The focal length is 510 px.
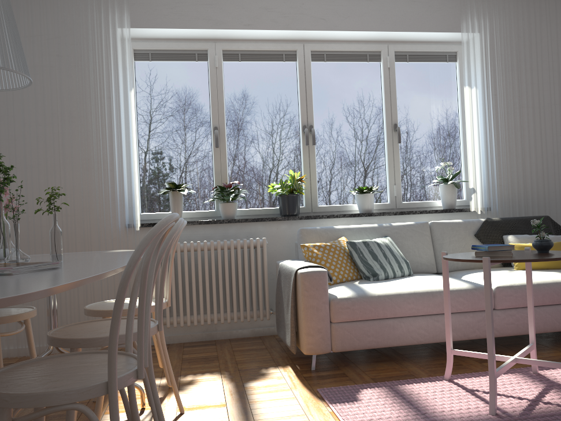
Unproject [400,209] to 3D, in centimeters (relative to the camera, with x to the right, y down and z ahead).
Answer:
(106, -1, 452)

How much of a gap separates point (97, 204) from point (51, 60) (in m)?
1.11

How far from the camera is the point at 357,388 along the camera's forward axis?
8.62ft

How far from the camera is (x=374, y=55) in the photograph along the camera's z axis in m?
4.55

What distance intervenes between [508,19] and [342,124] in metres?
1.66

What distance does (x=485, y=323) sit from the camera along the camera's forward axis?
3142 mm

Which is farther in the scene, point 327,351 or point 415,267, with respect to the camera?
point 415,267

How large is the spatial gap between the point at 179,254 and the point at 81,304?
2.67 ft

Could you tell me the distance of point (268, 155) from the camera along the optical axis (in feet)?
14.4

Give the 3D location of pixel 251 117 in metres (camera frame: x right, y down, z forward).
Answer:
(-0.25, -0.79, 4.37)

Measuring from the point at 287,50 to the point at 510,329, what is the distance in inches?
110

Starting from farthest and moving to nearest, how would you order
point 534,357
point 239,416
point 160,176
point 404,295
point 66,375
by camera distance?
point 160,176
point 404,295
point 534,357
point 239,416
point 66,375

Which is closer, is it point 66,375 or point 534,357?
point 66,375

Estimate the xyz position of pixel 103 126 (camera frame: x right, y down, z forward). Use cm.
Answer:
(-132, -62, 384)

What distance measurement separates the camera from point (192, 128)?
4282mm

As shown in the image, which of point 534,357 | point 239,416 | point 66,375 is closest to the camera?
point 66,375

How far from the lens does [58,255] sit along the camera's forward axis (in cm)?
197

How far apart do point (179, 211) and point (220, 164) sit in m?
0.56

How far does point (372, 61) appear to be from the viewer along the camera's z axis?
4.54 m

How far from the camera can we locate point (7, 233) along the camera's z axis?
1.89 metres

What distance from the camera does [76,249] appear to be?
12.4ft

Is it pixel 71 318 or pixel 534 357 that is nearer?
pixel 534 357

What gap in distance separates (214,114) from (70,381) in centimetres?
326
